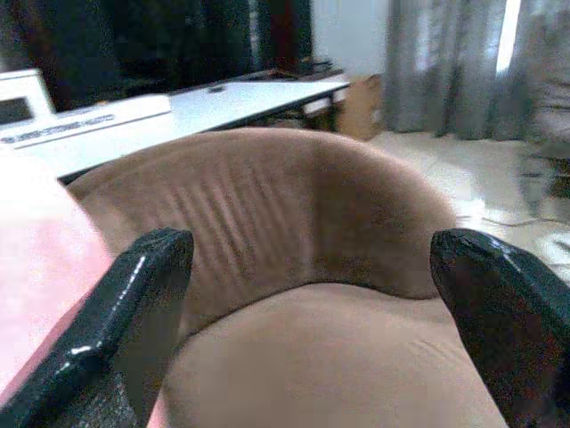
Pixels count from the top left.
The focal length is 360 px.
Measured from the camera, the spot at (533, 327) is 7 centimeters away.
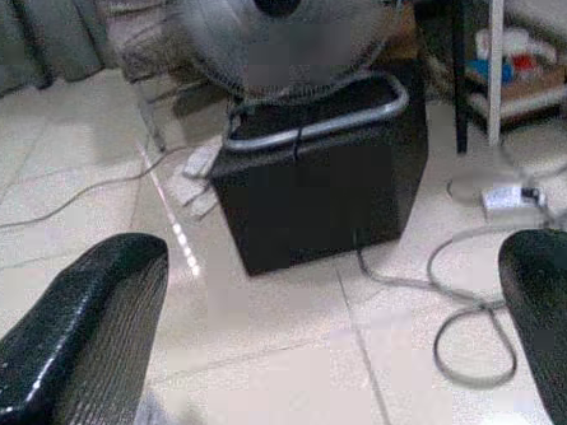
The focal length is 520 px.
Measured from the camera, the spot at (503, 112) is 133 centimeters away.
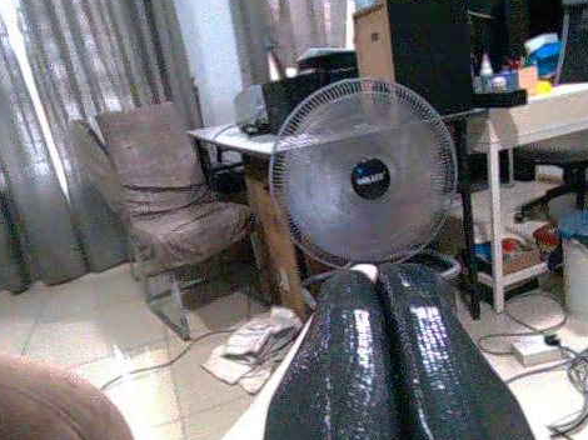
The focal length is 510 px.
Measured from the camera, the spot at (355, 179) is 115 centimeters away.
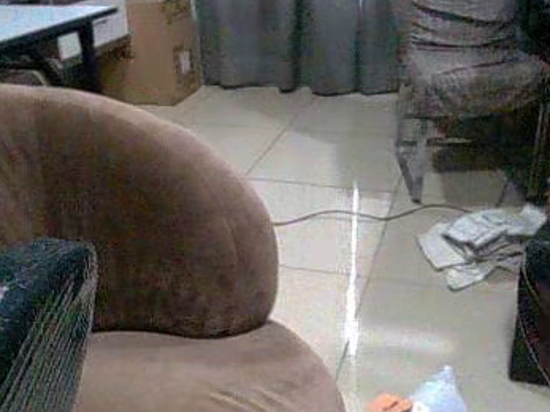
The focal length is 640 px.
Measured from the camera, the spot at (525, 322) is 11 centimeters away.
